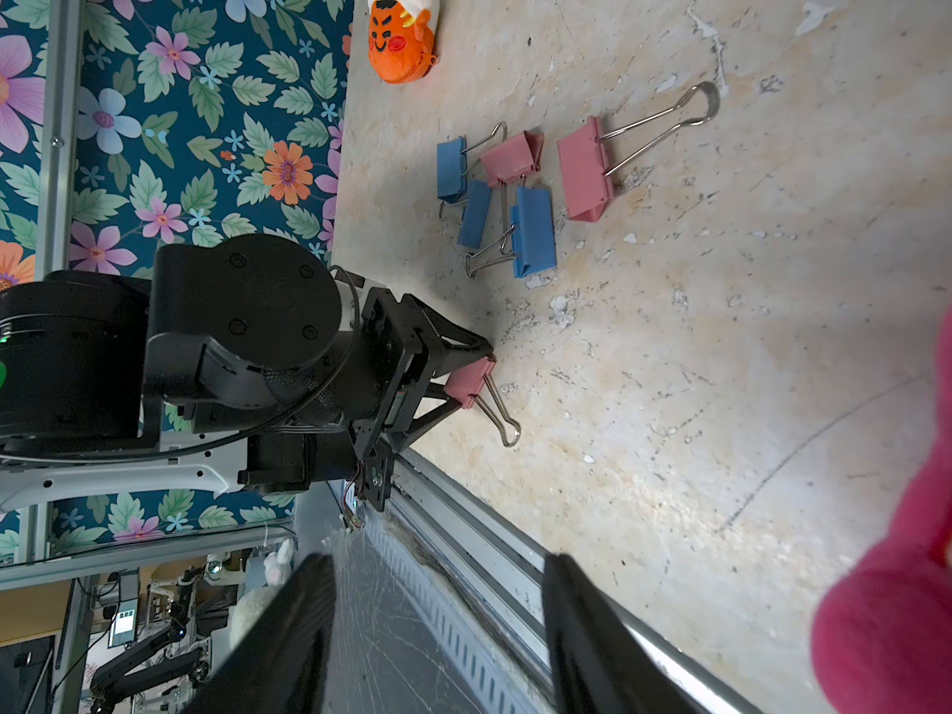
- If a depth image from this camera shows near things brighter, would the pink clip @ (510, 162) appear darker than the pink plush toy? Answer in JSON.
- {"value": "yes"}
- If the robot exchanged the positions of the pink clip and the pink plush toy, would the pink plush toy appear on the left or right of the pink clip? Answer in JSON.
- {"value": "left"}
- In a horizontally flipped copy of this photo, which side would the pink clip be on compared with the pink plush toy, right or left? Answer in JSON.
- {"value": "right"}
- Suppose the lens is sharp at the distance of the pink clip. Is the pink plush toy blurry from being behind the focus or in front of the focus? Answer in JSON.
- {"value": "in front of the focus"}
